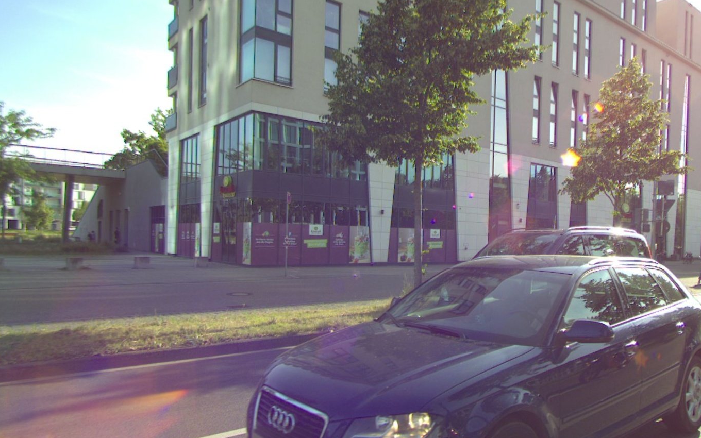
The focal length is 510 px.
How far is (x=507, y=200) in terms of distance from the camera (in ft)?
113

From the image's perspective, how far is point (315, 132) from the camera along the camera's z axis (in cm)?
1106

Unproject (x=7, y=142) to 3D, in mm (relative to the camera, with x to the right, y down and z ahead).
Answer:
(-22085, -4676, 35136)

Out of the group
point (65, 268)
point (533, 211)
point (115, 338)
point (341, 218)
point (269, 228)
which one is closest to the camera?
point (115, 338)

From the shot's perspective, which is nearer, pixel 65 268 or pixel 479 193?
pixel 65 268

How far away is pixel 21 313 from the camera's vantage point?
11.1 m

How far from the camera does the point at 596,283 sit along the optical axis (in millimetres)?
3783

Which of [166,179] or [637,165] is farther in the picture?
[166,179]

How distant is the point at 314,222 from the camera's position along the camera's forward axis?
2513 centimetres

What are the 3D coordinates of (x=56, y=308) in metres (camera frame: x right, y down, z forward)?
(-6.48, 1.92, 11.78)

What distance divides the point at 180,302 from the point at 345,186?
1411 centimetres

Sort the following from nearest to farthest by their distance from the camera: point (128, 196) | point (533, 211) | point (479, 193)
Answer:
point (479, 193), point (533, 211), point (128, 196)

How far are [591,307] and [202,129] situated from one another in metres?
26.7

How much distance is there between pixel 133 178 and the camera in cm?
4059

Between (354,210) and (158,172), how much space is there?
15572 mm

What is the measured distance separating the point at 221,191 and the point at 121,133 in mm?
41575

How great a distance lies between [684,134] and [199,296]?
172 feet

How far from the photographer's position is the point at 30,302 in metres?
12.6

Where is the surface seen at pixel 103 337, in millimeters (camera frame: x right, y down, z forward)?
(-3237, 1507, 6926)

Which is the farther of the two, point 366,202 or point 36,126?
point 36,126

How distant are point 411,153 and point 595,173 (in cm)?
835

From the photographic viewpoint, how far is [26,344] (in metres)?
6.59

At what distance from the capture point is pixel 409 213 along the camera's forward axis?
94.0 ft
